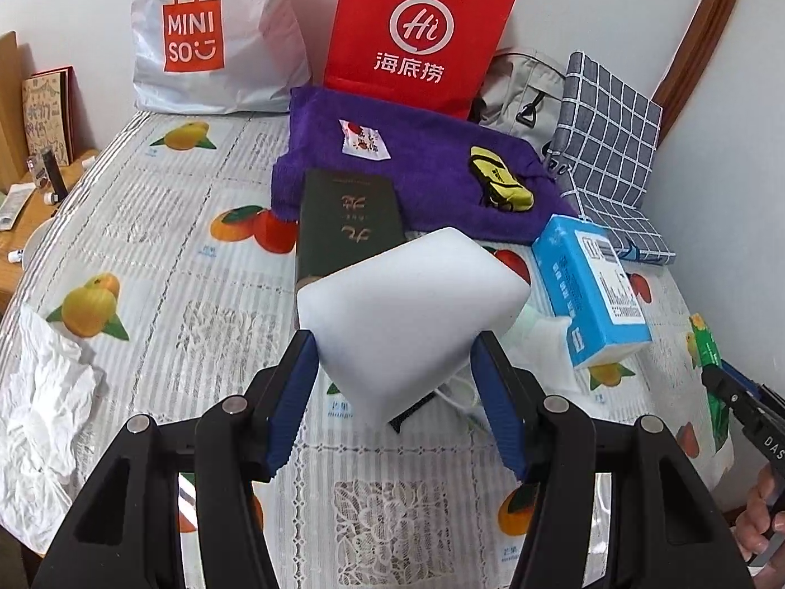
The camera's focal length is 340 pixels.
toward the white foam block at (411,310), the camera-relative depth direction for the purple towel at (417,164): closer
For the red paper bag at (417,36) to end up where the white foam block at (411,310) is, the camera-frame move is 1.0 inches to the left, 12.0 inches down and 10.8 inches back.
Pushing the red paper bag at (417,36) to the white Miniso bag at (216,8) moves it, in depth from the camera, closer
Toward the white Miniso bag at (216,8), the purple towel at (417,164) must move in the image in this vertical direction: up.
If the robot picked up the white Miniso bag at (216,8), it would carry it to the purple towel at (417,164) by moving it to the right in the frame.
